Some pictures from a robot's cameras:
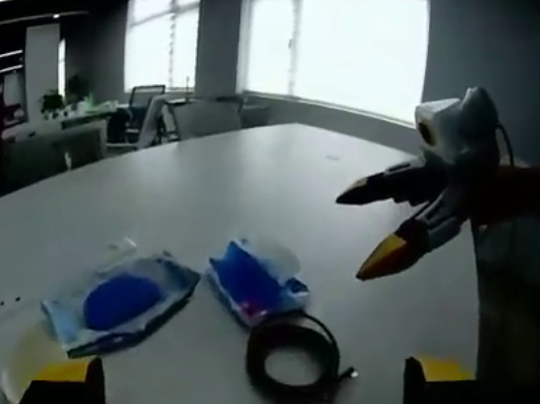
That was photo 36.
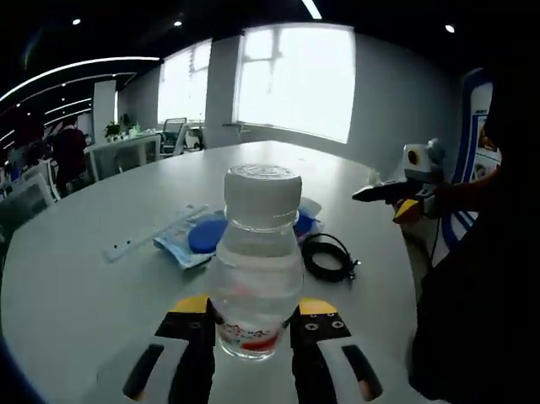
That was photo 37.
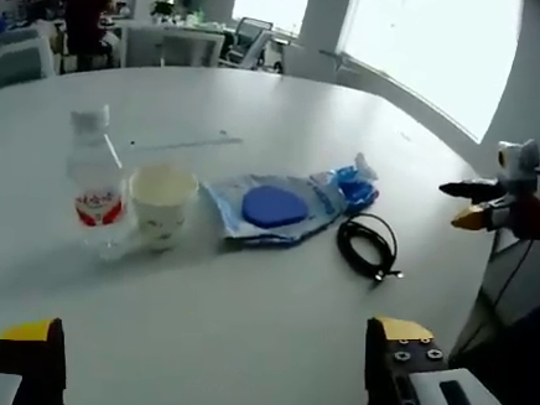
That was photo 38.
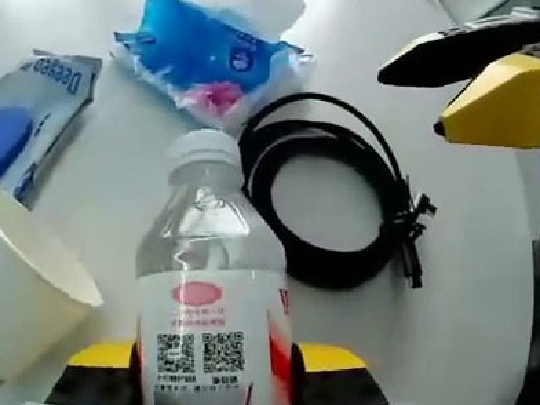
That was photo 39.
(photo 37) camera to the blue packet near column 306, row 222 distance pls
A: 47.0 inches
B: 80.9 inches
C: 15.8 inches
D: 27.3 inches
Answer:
C: 15.8 inches
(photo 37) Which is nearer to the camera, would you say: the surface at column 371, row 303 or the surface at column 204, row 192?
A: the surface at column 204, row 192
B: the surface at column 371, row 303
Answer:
B: the surface at column 371, row 303
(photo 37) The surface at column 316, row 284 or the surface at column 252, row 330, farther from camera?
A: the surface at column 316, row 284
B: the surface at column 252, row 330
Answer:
A: the surface at column 316, row 284
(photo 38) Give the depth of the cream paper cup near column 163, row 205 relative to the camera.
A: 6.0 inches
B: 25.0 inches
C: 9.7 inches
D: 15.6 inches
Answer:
C: 9.7 inches
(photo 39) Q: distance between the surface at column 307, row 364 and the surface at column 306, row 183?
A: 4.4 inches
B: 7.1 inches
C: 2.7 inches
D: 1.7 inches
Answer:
A: 4.4 inches
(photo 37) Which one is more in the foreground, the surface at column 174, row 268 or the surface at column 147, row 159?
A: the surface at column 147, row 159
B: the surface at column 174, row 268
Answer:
B: the surface at column 174, row 268
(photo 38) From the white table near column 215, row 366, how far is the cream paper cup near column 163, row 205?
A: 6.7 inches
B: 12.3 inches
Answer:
A: 6.7 inches
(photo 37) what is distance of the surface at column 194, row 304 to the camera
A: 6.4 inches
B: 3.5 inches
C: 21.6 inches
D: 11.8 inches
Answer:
B: 3.5 inches
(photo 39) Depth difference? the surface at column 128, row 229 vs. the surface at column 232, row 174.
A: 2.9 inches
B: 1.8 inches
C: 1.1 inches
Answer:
C: 1.1 inches
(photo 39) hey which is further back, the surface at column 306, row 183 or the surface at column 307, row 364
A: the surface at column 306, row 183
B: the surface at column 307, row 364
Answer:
A: the surface at column 306, row 183
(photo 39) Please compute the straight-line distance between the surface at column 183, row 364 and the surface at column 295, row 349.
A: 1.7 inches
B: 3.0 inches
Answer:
A: 1.7 inches
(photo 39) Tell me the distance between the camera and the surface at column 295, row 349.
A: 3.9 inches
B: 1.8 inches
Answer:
A: 3.9 inches
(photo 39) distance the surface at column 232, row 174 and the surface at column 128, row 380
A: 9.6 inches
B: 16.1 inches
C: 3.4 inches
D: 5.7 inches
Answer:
C: 3.4 inches
